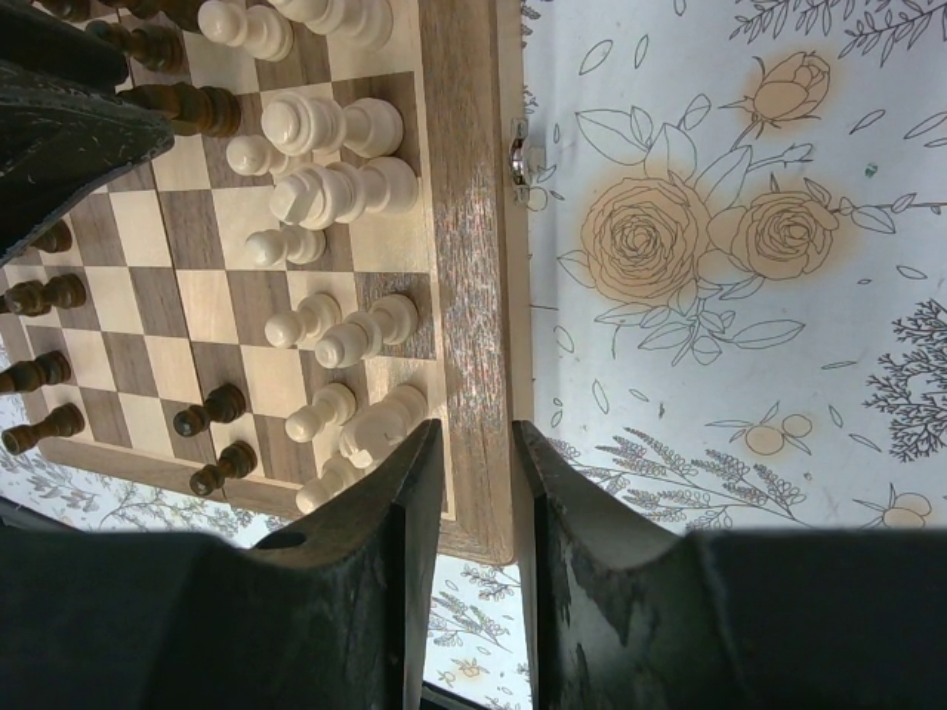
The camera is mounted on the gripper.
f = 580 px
Q1. Moving the pale pawn seen at 317,314 the greatest distance sideways to touch a side border, which border, left or right, would it touch?
A1. right

Q2. Would swinging the camera left bring the dark brown pawn seen at 238,459 closer to the middle of the image?
A2. yes

Q3. If a hand at the photo's centre reaches for the dark brown pawn seen at 238,459, does it go left or right?
A3. left

